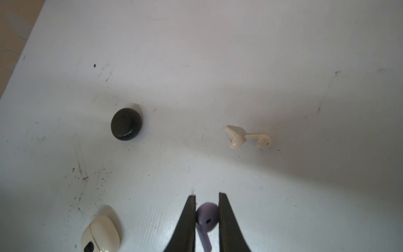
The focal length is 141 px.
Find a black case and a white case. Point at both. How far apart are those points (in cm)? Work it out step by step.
Black case: pixel (126, 124), depth ~ 21.8 cm
White case: pixel (100, 233), depth ~ 19.0 cm
Difference across the image ~ 13.8 cm
Depth difference = 21.8 - 19.0 = 2.8 cm
Total distance = sqrt(difference across the image**2 + depth difference**2) = sqrt(13.8**2 + 2.8**2) = 14.1 cm
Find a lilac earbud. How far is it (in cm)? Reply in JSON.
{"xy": [207, 215], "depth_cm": 8.5}
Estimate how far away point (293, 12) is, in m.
0.212
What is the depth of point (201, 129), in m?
0.207
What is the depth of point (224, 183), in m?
0.185
